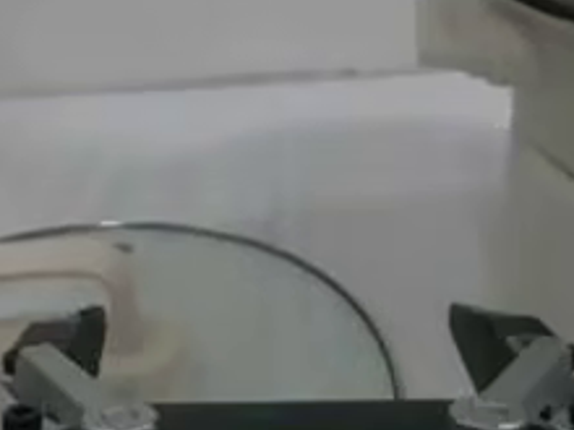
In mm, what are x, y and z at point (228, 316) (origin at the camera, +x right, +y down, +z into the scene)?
(-27, 45, 393)

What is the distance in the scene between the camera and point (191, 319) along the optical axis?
0.392 meters

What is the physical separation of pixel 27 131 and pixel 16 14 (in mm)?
115

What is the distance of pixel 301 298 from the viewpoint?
40.2cm

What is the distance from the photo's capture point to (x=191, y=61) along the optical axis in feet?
2.273

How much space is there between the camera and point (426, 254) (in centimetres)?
43.8

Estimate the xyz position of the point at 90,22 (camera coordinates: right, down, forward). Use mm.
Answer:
(-161, -157, 679)

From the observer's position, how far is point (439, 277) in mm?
418

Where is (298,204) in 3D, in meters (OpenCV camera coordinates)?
(0.006, -0.007, 0.496)

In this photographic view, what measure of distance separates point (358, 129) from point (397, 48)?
0.125 m

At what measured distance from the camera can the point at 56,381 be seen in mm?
173

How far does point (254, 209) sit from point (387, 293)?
0.113m

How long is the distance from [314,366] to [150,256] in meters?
0.124

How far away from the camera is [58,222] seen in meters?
0.491

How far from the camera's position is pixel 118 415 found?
160 millimetres

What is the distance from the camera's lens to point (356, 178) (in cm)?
52.0

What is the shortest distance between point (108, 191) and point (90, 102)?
17.1 centimetres
